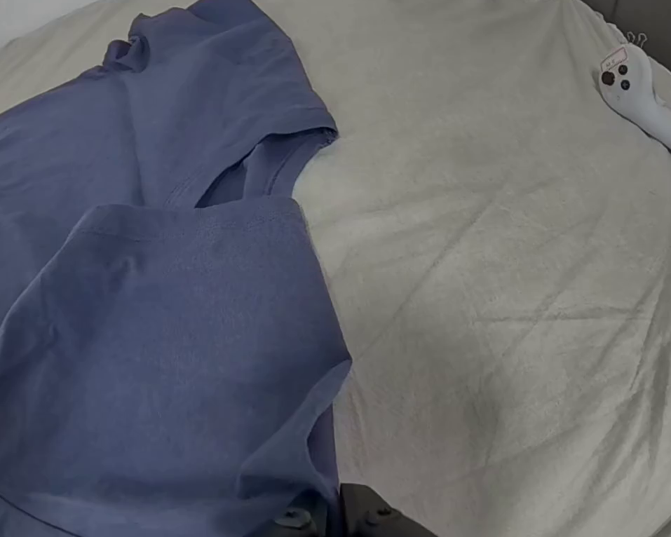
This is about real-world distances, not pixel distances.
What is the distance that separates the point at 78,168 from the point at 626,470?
1.362 ft

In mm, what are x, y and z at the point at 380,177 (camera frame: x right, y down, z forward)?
(28, -58, 248)

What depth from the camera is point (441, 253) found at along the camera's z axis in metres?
0.211

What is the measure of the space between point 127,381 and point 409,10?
0.471 meters

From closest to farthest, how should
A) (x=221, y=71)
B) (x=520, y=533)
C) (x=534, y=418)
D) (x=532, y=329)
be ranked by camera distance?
(x=520, y=533) → (x=534, y=418) → (x=532, y=329) → (x=221, y=71)

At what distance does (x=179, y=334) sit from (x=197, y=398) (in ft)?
0.111

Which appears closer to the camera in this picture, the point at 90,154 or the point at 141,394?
the point at 141,394

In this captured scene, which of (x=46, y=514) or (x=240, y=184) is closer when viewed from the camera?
(x=46, y=514)

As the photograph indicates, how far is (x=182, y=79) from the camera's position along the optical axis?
1.054 ft

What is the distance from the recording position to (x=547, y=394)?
163mm

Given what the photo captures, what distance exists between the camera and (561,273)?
0.200 m

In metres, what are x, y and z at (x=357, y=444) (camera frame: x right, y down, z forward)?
(0.009, 0.075, 0.158)

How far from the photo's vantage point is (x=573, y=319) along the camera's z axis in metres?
0.184

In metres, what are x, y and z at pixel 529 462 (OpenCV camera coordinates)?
(0.085, 0.083, 0.146)

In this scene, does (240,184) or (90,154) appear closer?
(240,184)

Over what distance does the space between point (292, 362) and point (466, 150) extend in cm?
18.6

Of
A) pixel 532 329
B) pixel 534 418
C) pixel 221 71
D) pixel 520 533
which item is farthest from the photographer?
pixel 221 71

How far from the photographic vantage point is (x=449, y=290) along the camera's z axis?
198 millimetres

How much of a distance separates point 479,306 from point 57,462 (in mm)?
230

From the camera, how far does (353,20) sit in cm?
39.4

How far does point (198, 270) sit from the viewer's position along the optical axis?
0.649 feet

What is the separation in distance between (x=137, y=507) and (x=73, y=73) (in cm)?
51.5

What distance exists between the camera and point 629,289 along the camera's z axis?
192mm
